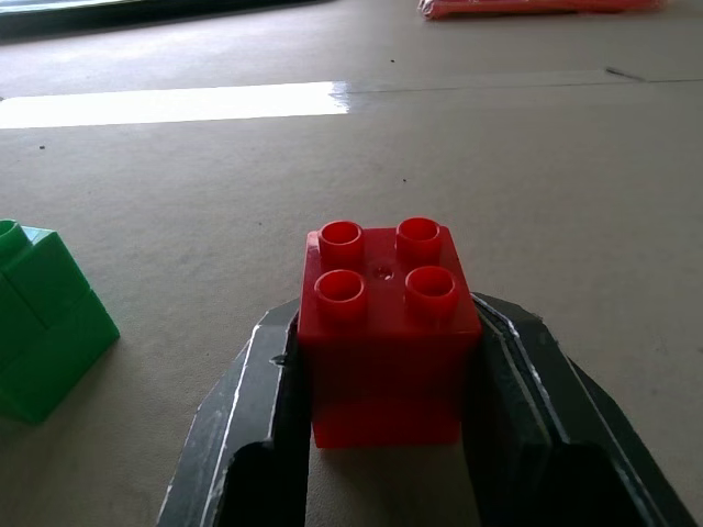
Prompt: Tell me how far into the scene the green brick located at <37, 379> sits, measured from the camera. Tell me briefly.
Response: 0.101 m, roughly.

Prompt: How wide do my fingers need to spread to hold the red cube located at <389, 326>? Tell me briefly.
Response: About 0.030 m across.

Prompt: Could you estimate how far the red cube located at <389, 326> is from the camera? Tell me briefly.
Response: About 0.071 m.

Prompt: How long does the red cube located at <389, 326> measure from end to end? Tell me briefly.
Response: Best guess, 0.044 m.

